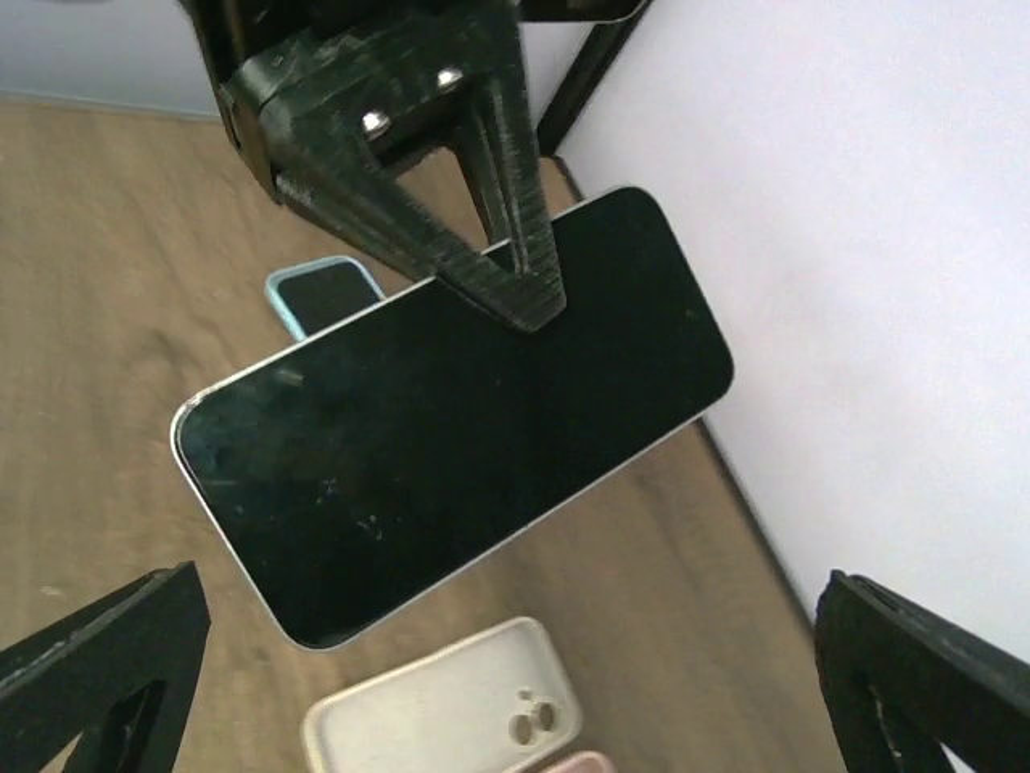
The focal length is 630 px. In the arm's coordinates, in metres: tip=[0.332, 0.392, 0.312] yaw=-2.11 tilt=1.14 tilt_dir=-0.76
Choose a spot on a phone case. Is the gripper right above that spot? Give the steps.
Phone case: at (488, 704)
Going straight down, the gripper lands: below the picture
Gap right in the picture ≈ 0.117 m
Gap up in the picture ≈ 0.043 m
Picture right, in the arm's axes = (cos(yaw), sin(yaw)) = (cos(-2.11), sin(-2.11)) = (-0.513, -0.858)
Picture up, in the arm's axes = (-sin(yaw), cos(yaw)) = (0.858, -0.513)
Move = gap right × picture right + gap up × picture up = 0.117 × (-0.513, -0.858) + 0.043 × (0.858, -0.513) = (-0.023, -0.122) m
Goal = tip + move = (0.332, 0.392) + (-0.023, -0.122) = (0.309, 0.270) m
Distance to move = √((-0.023)² + (-0.122)²) = 0.124 m
Lined up (within 0.02 m)? 0.124 ≥ 0.02, so no
